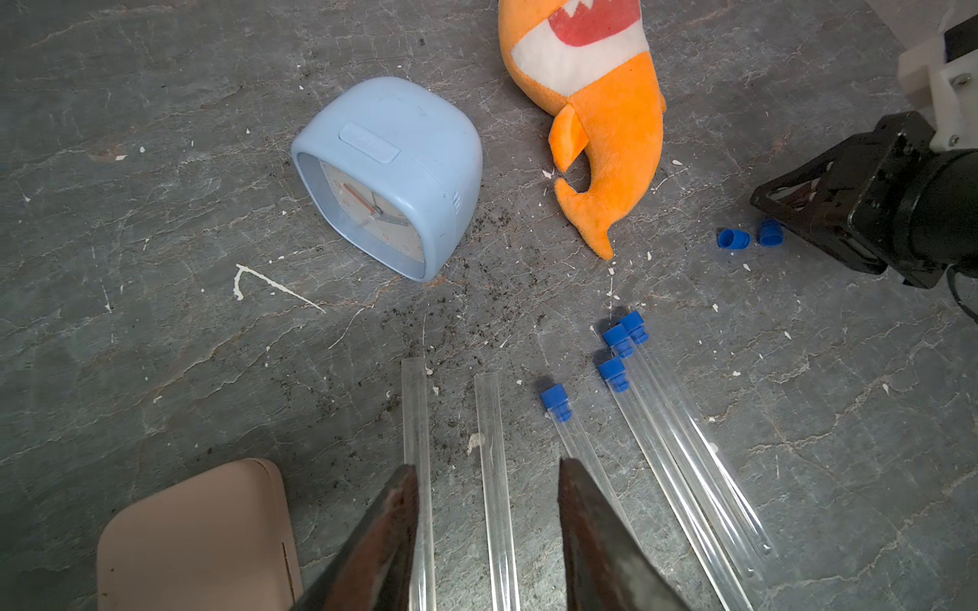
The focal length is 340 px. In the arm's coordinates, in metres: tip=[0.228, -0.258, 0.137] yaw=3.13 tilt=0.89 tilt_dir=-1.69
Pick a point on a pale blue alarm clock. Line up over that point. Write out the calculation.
Pale blue alarm clock: pixel (391, 174)
Where the gripper would land: (461, 467)
Error right in the picture ≈ -0.042 m
Error up in the picture ≈ 0.121 m
Picture right, in the arm's axes = (cos(yaw), sin(yaw)) = (cos(3.13), sin(3.13)) = (-1.000, 0.012)
Picture up, in the arm's axes = (-sin(yaw), cos(yaw)) = (-0.012, -1.000)
Move = error right × picture right + error up × picture up = -0.042 × (-1.000, 0.012) + 0.121 × (-0.012, -1.000) = (0.041, -0.122) m
New position = tip + move = (0.228, -0.258) + (0.041, -0.122) = (0.269, -0.380) m
Length of the move = √(0.041² + (-0.122)²) = 0.129 m
Lined up before moving (within 0.02 m)? 0.129 ≥ 0.02, so no
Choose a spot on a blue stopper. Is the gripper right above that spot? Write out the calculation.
Blue stopper: pixel (614, 370)
Where the gripper would land: (461, 467)
Error right in the picture ≈ 0.098 m
Error up in the picture ≈ 0.054 m
Picture right, in the arm's axes = (cos(yaw), sin(yaw)) = (cos(3.13), sin(3.13)) = (-1.000, 0.012)
Picture up, in the arm's axes = (-sin(yaw), cos(yaw)) = (-0.012, -1.000)
Move = error right × picture right + error up × picture up = 0.098 × (-1.000, 0.012) + 0.054 × (-0.012, -1.000) = (-0.099, -0.053) m
New position = tip + move = (0.228, -0.258) + (-0.099, -0.053) = (0.129, -0.311) m
Length of the move = √((-0.099)² + (-0.053)²) = 0.112 m
Lined up (within 0.02 m)? 0.112 ≥ 0.02, so no
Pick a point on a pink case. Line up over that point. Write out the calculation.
Pink case: pixel (195, 533)
Where the gripper would land: (461, 467)
Error right in the picture ≈ -0.126 m
Error up in the picture ≈ -0.024 m
Picture right, in the arm's axes = (cos(yaw), sin(yaw)) = (cos(3.13), sin(3.13)) = (-1.000, 0.012)
Picture up, in the arm's axes = (-sin(yaw), cos(yaw)) = (-0.012, -1.000)
Move = error right × picture right + error up × picture up = -0.126 × (-1.000, 0.012) + (-0.024) × (-0.012, -1.000) = (0.126, 0.022) m
New position = tip + move = (0.228, -0.258) + (0.126, 0.022) = (0.354, -0.236) m
Length of the move = √(0.126² + 0.022²) = 0.128 m
Lined up before moving (within 0.02 m)? 0.128 ≥ 0.02, so no
